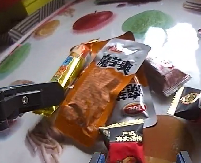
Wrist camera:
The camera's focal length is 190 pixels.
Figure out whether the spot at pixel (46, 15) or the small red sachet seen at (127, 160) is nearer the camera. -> The small red sachet seen at (127, 160).
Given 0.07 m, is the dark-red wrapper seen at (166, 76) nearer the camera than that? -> No.
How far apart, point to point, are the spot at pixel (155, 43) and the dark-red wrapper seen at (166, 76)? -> 0.087 m.
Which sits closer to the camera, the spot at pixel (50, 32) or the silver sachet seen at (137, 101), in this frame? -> The silver sachet seen at (137, 101).
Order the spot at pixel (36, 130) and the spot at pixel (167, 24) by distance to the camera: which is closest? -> The spot at pixel (36, 130).
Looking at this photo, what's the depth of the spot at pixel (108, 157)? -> 0.138 m.
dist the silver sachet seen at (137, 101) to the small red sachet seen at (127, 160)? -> 0.060 m.
